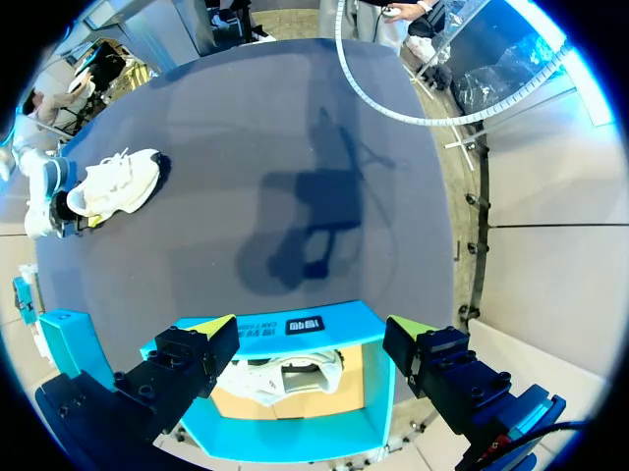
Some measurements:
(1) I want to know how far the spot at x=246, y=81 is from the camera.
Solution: About 341 mm from the camera.
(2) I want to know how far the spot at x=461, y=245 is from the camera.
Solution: About 1237 mm from the camera.
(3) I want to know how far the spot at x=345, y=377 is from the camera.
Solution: About 366 mm from the camera.
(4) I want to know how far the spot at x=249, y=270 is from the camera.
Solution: About 350 mm from the camera.
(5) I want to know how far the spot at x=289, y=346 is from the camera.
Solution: About 230 mm from the camera.
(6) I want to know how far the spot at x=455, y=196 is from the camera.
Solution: About 1226 mm from the camera.
